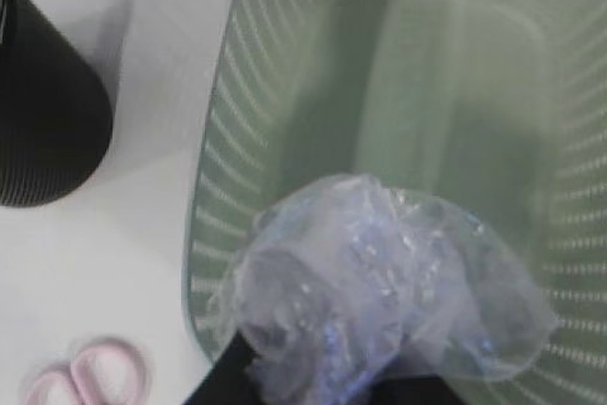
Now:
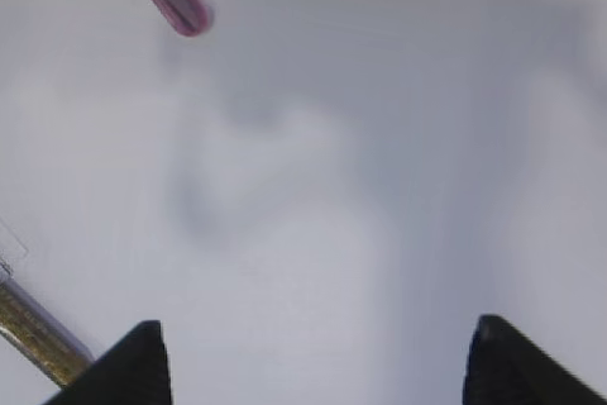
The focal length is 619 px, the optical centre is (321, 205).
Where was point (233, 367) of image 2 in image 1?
out of view
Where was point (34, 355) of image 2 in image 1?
out of view
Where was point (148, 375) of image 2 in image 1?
on the gripper
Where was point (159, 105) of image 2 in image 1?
out of view
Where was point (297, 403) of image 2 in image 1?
out of view
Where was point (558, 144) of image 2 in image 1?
out of view
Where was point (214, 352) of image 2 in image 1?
out of view
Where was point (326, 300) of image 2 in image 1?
out of view
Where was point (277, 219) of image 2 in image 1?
out of view
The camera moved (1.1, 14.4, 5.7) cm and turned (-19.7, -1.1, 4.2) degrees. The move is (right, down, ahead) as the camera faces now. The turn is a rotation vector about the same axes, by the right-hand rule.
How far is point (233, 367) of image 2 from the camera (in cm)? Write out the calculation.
Match in image 1: out of view, so can't triangulate
Estimated depth ~ 27.1 cm
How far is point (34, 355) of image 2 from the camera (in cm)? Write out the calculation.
Match in image 1: out of view, so can't triangulate
Estimated depth ~ 26.0 cm
